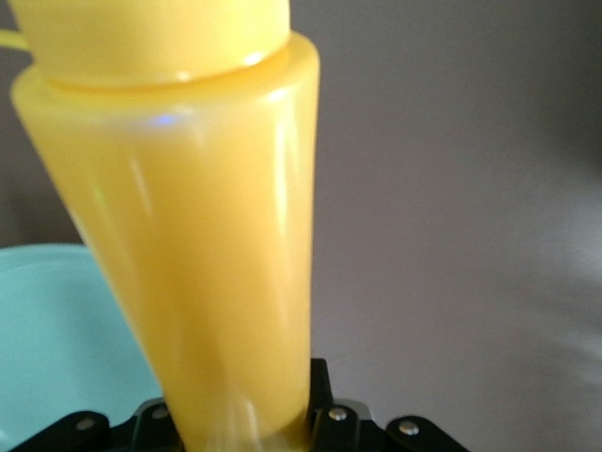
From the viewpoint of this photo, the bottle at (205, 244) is 6.9 cm away.
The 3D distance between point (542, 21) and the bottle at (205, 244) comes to 24.8 cm.
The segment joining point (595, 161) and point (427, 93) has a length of 12.8 cm.
